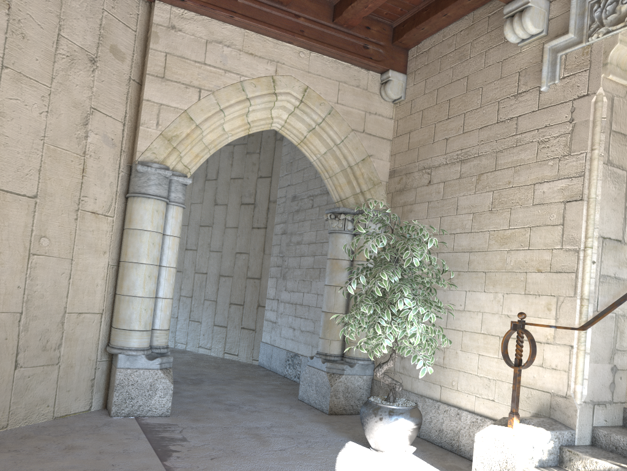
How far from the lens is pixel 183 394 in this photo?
15.3 feet

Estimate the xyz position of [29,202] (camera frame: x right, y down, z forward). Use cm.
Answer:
(-167, -34, 319)

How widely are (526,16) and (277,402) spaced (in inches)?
136

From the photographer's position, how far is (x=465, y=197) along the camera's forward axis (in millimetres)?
3870

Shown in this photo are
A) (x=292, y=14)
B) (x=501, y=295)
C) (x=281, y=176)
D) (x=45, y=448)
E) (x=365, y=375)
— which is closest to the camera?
(x=45, y=448)

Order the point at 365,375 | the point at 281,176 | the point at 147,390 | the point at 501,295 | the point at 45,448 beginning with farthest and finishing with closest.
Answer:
the point at 281,176, the point at 365,375, the point at 147,390, the point at 501,295, the point at 45,448

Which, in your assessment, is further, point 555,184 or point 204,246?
point 204,246

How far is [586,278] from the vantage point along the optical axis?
9.68 ft

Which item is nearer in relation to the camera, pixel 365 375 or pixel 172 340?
pixel 365 375

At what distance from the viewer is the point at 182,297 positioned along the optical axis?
783cm

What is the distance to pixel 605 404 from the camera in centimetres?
299

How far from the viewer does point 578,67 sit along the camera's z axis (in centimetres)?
315

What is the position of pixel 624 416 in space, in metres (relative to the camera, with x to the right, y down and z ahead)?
(1.75, 0.87, 3.05)

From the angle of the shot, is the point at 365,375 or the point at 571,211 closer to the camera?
the point at 571,211

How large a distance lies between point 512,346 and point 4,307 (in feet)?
9.85

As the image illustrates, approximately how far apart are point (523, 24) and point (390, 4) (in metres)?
1.36

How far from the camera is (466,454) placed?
11.6ft

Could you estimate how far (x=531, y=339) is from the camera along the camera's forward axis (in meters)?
2.81

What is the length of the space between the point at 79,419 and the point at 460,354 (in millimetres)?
2565

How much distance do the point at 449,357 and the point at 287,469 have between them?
147 centimetres

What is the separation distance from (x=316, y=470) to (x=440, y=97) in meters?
2.91

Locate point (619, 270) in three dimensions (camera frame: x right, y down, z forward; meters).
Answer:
(1.72, 0.05, 3.06)

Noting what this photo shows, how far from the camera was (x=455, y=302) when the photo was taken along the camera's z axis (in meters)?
3.83
